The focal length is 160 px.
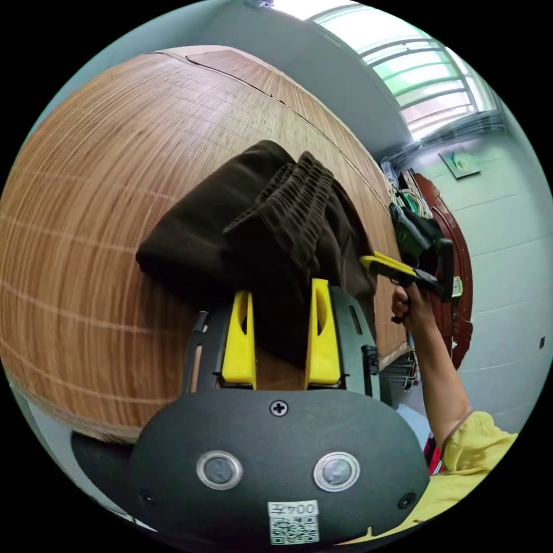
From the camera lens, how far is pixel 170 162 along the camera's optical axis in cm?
13.9

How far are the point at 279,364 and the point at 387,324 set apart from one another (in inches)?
18.77

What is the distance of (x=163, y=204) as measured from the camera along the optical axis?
0.133 meters

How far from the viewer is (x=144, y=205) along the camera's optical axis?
0.121m

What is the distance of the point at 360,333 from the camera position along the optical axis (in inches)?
3.14

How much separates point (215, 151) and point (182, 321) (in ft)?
0.747

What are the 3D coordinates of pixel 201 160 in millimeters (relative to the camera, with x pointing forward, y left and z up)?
(166, 101, 160)

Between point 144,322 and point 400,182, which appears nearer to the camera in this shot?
point 144,322

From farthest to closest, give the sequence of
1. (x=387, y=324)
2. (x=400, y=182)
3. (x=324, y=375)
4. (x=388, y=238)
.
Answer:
(x=400, y=182) > (x=388, y=238) > (x=387, y=324) > (x=324, y=375)

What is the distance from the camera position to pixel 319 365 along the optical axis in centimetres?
6.6

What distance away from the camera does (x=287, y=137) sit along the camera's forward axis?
0.295 meters

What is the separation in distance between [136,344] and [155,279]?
2.38 inches

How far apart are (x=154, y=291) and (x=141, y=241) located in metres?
0.049

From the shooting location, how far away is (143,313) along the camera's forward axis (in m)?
0.112

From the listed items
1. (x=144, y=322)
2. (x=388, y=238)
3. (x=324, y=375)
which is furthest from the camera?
(x=388, y=238)

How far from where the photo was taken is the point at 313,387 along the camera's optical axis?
0.061 m

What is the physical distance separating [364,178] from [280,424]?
0.918 meters

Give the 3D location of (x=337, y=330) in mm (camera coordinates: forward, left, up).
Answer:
(81, -32, -26)

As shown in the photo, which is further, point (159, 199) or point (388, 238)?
point (388, 238)

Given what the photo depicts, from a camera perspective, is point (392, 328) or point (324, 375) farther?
point (392, 328)

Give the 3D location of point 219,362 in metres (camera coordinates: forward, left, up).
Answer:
(0.066, 0.026, -0.036)

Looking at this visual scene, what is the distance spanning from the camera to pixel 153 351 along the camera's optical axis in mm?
110

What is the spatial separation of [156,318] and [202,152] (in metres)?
0.214
